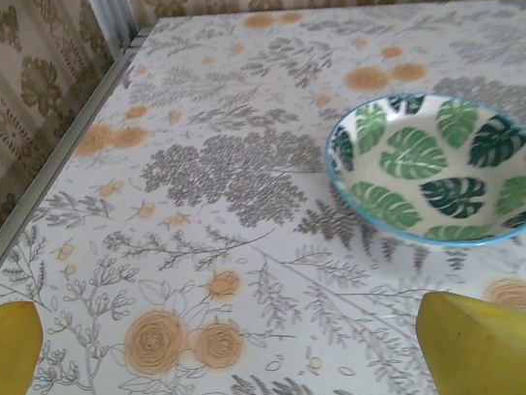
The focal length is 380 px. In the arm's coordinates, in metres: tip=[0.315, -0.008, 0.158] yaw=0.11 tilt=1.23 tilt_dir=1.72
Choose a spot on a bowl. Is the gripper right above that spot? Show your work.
Bowl: pixel (434, 172)
Where the gripper would land: below the picture
Gap right in the picture ~ 0.136 m
Gap up in the picture ~ 0.150 m
Picture right, in the arm's axes = (cos(yaw), sin(yaw)) = (cos(0.11), sin(0.11)) = (0.994, 0.110)
Picture up, in the arm's axes = (-sin(yaw), cos(yaw)) = (-0.110, 0.994)
Move = gap right * picture right + gap up * picture up = 0.136 * (0.994, 0.110) + 0.150 * (-0.110, 0.994) = (0.119, 0.164) m
Goal = tip + move = (0.315, -0.008) + (0.119, 0.164) = (0.434, 0.156) m
Distance to move = sqrt(0.119**2 + 0.164**2) = 0.203 m
Lined up (within 0.02 m)? 0.203 >= 0.02, so no
